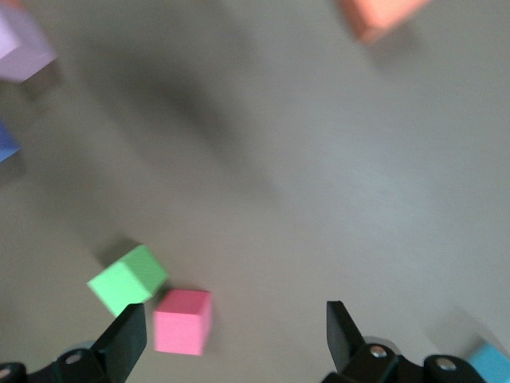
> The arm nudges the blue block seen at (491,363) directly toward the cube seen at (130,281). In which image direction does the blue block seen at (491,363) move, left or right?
left
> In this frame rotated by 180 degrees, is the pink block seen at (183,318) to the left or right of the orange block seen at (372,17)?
right
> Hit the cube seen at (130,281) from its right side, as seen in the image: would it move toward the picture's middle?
no
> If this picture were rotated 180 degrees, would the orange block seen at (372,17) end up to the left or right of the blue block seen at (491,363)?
right
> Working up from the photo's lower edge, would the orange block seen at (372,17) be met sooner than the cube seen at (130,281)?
no
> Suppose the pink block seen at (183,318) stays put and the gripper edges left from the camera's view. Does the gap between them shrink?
yes
